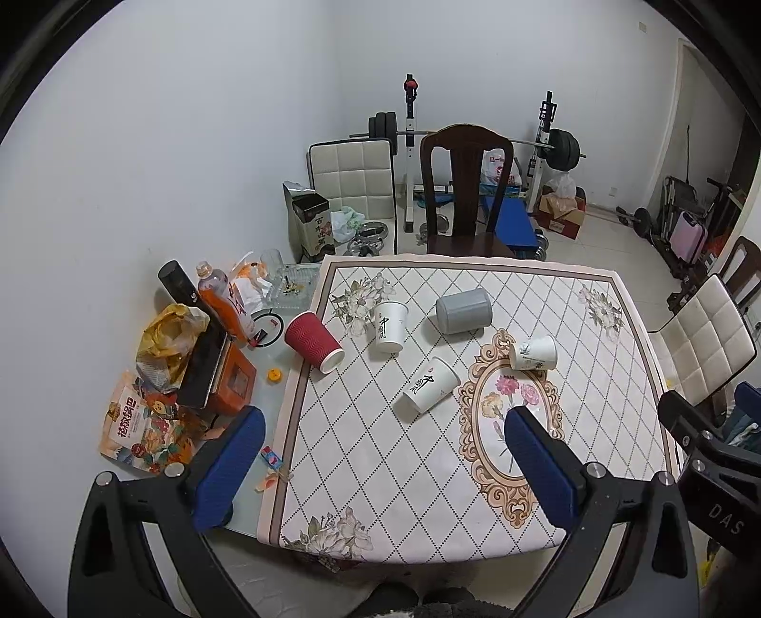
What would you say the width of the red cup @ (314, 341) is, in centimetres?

7.4 cm

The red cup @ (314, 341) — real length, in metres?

0.127 m

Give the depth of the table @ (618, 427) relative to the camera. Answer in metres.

0.450 m

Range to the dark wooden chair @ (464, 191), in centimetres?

120.4 cm

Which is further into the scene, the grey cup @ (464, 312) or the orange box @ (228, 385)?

the grey cup

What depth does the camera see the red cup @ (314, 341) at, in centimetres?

56.1 cm

